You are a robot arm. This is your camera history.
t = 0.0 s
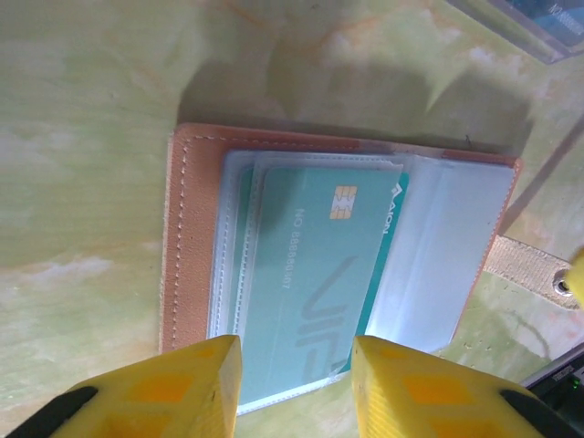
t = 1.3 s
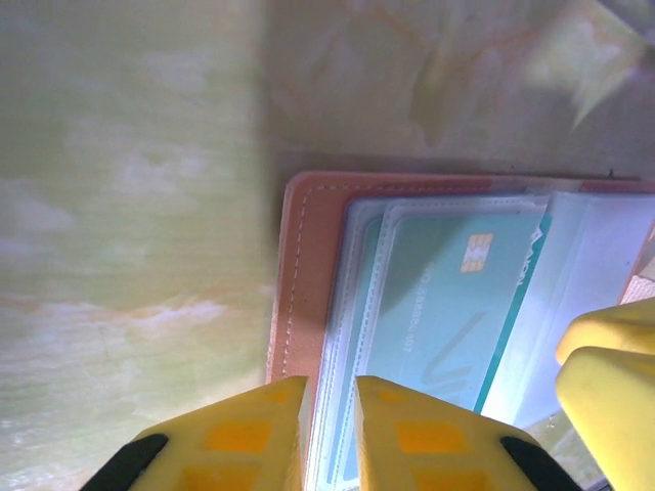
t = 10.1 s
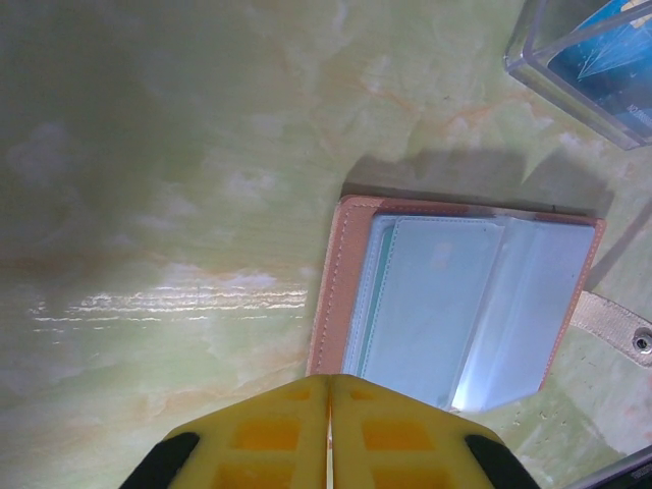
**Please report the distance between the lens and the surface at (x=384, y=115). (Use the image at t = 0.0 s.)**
~12.1 centimeters

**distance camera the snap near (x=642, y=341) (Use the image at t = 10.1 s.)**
~19.4 centimeters

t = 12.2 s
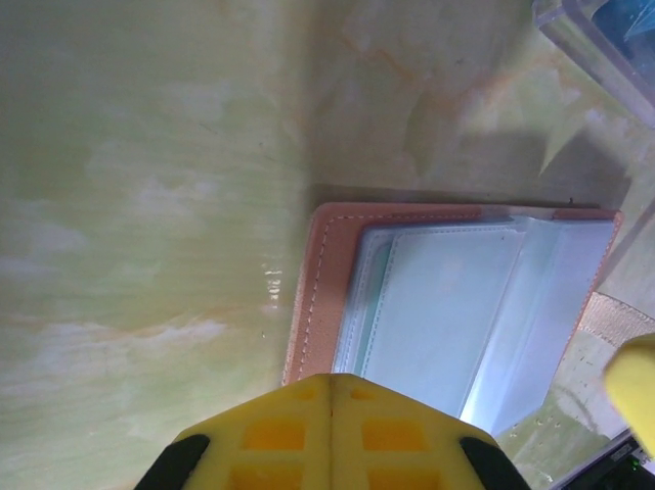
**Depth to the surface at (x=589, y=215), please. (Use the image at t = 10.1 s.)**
~20.5 centimeters

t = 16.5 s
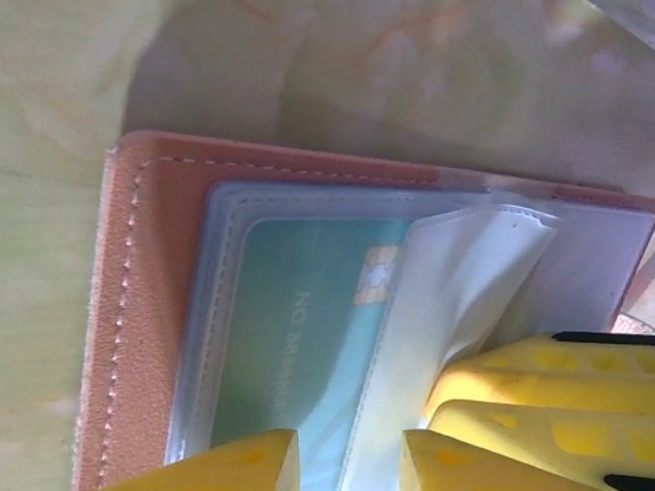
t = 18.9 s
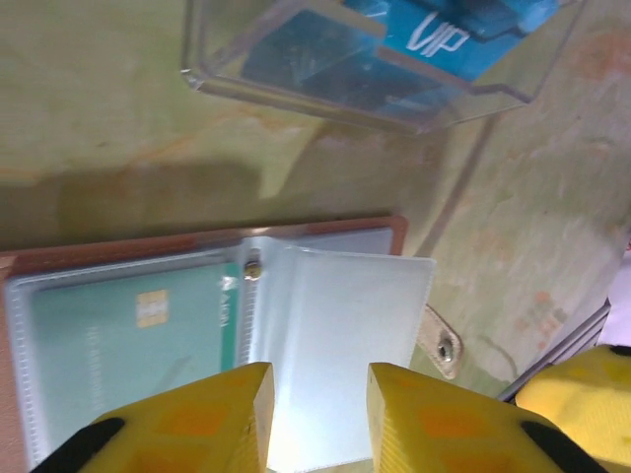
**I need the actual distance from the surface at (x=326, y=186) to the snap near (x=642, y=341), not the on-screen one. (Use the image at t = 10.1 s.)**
~18.1 centimeters

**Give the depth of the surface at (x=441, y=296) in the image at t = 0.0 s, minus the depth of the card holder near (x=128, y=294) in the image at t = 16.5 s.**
8.6 centimeters

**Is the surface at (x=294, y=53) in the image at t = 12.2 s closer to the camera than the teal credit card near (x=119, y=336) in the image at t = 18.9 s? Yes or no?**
yes

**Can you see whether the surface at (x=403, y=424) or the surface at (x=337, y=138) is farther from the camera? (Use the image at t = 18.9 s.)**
the surface at (x=337, y=138)

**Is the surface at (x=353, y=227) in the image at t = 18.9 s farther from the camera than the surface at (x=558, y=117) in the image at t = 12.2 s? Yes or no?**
yes

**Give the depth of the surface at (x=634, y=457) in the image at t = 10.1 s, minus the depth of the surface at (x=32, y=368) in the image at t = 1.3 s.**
31.1 centimeters

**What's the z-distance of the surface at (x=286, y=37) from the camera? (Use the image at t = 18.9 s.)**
~9.5 centimeters

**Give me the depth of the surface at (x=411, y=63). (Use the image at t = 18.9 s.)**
~9.8 centimeters

